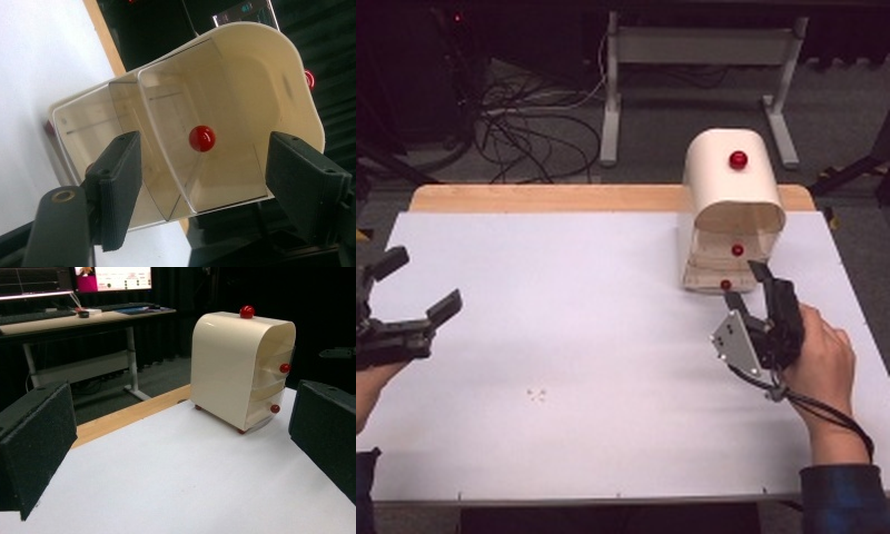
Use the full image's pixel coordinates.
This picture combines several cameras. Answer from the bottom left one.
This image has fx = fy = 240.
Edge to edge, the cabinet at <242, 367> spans 18.8 cm.
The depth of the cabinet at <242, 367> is 42.4 cm.
